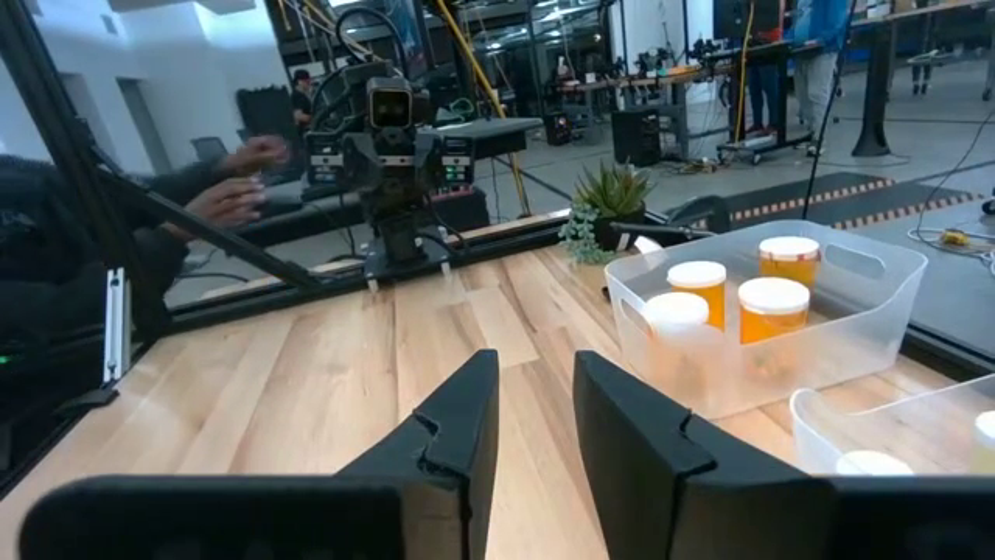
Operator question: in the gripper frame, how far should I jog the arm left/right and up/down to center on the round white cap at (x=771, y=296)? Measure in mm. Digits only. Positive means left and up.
(-185, -77)
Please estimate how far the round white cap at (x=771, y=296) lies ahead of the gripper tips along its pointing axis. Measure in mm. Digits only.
234
